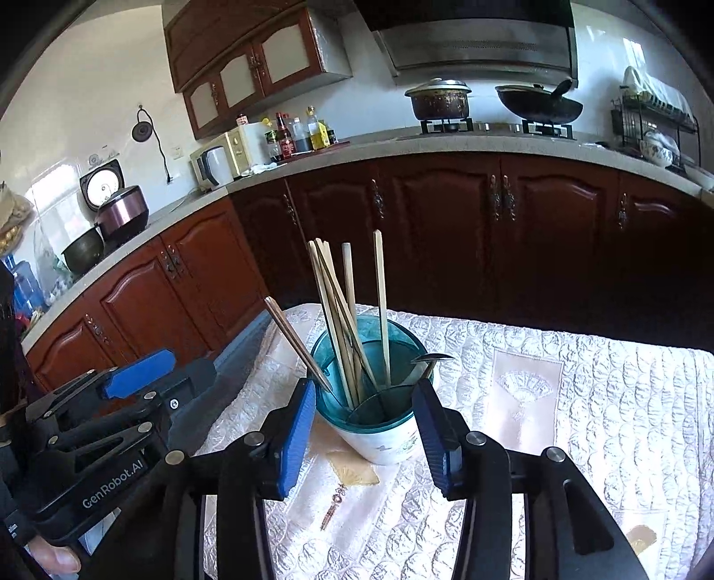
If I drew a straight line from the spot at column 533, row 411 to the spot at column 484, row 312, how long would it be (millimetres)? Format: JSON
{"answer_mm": 775}
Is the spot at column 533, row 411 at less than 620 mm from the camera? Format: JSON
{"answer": true}
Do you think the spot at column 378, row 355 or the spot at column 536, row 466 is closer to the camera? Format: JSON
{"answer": "spot at column 536, row 466"}
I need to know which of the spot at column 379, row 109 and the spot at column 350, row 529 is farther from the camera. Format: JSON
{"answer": "spot at column 379, row 109"}
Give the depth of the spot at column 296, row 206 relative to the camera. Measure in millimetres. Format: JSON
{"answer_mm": 1056}
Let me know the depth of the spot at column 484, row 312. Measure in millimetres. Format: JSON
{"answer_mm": 1000}
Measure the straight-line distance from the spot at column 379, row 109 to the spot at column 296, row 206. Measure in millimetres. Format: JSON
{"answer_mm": 709}
